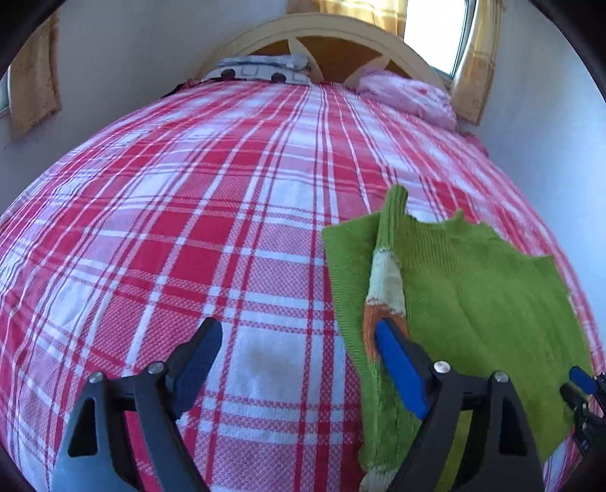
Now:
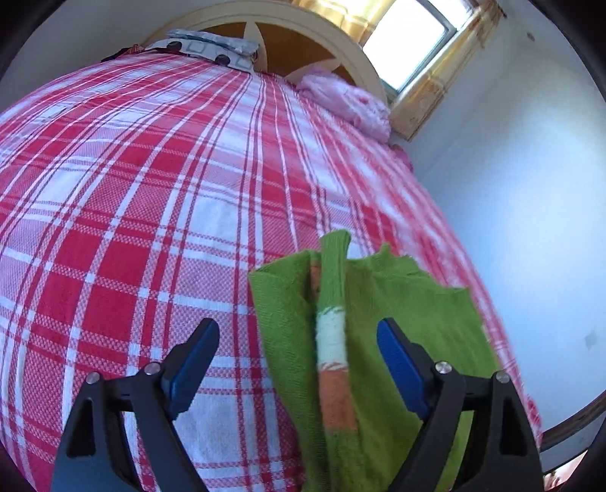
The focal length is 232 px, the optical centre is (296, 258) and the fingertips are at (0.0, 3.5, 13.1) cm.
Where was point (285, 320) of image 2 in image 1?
[351, 262]
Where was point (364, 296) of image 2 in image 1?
[439, 254]
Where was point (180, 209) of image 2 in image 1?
[260, 189]
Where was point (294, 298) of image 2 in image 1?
[361, 245]
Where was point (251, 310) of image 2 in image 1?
[325, 262]
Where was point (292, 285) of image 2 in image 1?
[360, 236]
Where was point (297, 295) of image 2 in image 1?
[365, 243]
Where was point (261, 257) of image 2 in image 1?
[337, 222]
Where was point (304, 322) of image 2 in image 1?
[367, 265]
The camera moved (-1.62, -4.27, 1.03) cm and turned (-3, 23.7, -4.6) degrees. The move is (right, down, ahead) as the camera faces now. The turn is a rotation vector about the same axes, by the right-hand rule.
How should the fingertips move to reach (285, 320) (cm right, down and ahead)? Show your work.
Same point in image 1: (351, 262)
Lens distortion: small
With the camera's turn undone = (351, 262) rotated by (3, -23.7, 4.6) degrees = (254, 250)
Shift in y = 250 - 320 = -70 px
Pixels from centre = 250 - 258 = -8 px
Depth = (focal length * move down - pixels from centre * move ahead) / shift = (232 * (-4.27) - (-8) * 1.03) / (-70) = (-990.64 - (-8.24)) / (-70) = -982.4 / (-70) = 14.0 cm
Right of the camera = (x - centre x) * depth / focal length = (285 - 296) * 14.0 / 232 = -0.7 cm
Down from the camera = (y - centre y) * depth / focal length = (320 - 258) * 14.0 / 232 = 3.7 cm
Offset = (right, down, depth) - fingertips = (-0.7, 3.7, 14.0) - (0.0, 3.5, 13.1) = (-0.7, 0.2, 0.9) cm
Between the fingers? maybe
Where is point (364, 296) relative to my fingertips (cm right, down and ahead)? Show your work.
Same point in image 1: (439, 254)
Lens distortion: significant, but it mostly cancels in the depth
With the camera's turn undone = (439, 254) rotated by (3, -23.7, 4.6) degrees = (329, 249)
Shift in y = 249 - 296 = -47 px
Pixels from centre = 249 - 258 = -9 px
Depth = (focal length * move down - pixels from centre * move ahead) / shift = (232 * (-4.27) - (-9) * 1.03) / (-47) = (-990.64 - (-9.27)) / (-47) = -981.37 / (-47) = 20.9 cm
Right of the camera ~ 6.3 cm
Down from the camera ~ 3.6 cm
Offset = (right, down, depth) - fingertips = (6.3, 3.6, 20.9) - (0.0, 3.5, 13.1) = (6.3, 0.1, 7.8) cm
Between the fingers? no
